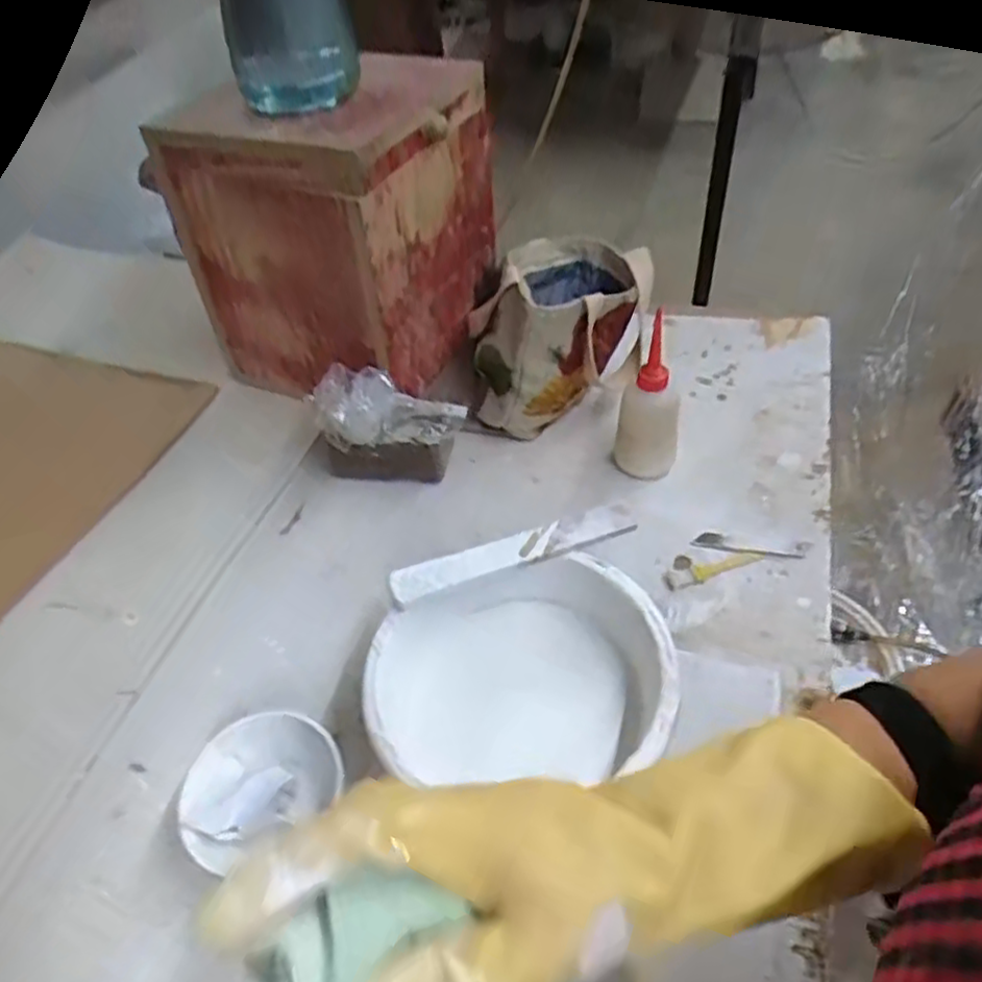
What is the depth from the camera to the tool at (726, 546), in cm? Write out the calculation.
Opposite edges: (694, 538), (803, 555)
Physical size parallel to the image plane ≈ 10.3 cm
Apparent size = √((803 − 694)² + (555 − 538)²) = 110 px
Focal length ≈ 750 px
Depth = focal length × physical size / apparent size = 750 × 10.3 / 110 = 70.2 cm
